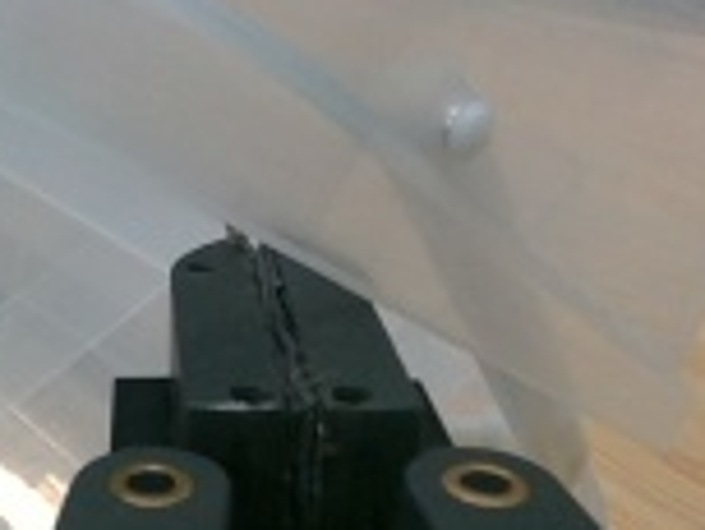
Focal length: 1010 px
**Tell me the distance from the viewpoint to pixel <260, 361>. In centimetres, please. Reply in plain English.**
The depth is 8.9 cm.

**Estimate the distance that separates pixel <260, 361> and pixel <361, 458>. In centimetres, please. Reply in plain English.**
Looks like 1.3 cm.

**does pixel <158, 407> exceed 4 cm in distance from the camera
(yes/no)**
Yes.

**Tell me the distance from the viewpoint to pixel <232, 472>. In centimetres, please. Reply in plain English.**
I'd say 8.1 cm.

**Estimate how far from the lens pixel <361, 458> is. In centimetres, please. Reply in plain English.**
I'd say 8.3 cm.

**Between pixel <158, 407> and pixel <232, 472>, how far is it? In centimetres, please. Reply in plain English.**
Best guess: 1.5 cm.

